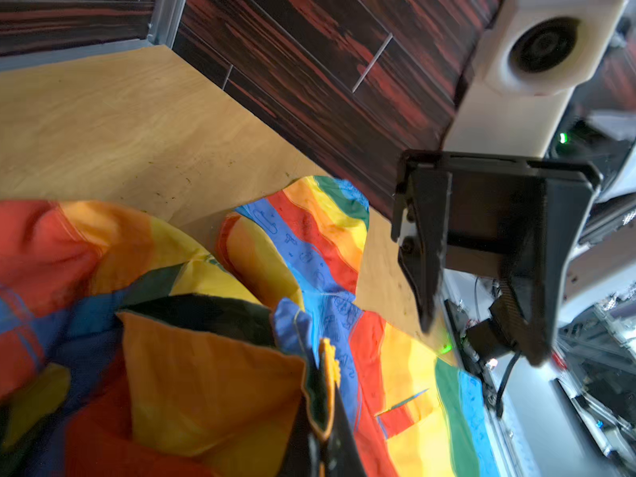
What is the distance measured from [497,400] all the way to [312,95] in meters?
0.632

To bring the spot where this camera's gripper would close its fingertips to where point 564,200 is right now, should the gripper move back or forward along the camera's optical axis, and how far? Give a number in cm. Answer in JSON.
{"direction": "forward", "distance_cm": 3.3}

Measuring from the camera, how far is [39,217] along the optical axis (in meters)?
0.180

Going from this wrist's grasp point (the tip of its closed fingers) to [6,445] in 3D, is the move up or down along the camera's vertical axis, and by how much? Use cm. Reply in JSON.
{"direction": "down", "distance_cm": 4.6}

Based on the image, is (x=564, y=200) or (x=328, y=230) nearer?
(x=564, y=200)

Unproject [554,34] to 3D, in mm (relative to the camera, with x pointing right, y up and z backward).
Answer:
(89, 72, -104)

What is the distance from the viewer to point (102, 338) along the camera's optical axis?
16.4cm

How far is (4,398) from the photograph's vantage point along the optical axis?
0.132 m

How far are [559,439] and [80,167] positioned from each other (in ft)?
2.870

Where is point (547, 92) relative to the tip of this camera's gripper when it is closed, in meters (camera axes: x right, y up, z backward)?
(0.100, 0.109, -0.021)

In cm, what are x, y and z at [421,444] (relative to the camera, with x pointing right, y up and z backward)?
(12.2, -22.8, -31.9)

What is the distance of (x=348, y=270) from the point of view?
0.427 m

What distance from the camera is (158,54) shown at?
45.9cm

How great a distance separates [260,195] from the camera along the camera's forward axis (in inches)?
16.14

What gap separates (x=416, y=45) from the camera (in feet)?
1.671

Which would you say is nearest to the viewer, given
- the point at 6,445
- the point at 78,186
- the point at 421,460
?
the point at 6,445

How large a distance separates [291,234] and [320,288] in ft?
0.278

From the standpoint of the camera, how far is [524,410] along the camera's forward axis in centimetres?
51.9

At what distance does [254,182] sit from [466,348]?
473mm

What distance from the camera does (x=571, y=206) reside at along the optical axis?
127 mm

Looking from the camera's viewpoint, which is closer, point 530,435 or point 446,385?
point 446,385

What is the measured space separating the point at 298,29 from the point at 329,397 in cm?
59.4

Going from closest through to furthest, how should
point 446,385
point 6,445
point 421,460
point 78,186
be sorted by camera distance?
1. point 6,445
2. point 78,186
3. point 421,460
4. point 446,385

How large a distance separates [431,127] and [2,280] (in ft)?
2.202

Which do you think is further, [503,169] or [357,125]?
[357,125]

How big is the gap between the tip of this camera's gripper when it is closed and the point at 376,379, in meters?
0.276

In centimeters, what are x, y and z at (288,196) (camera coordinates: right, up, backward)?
(-4.9, 6.4, -43.3)
